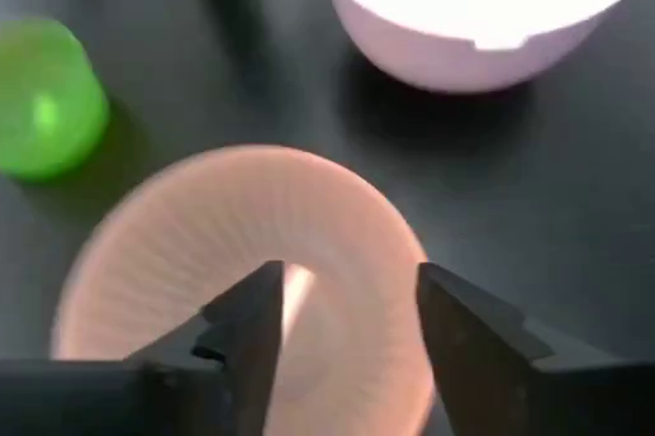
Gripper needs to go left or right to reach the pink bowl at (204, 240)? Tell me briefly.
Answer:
Left for the pink bowl at (204, 240).
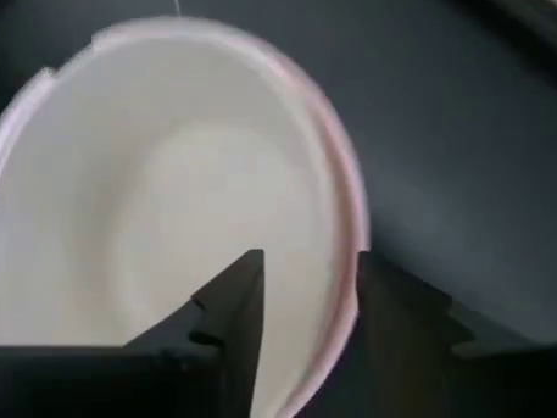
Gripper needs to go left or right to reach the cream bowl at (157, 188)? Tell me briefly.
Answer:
Left for the cream bowl at (157, 188).
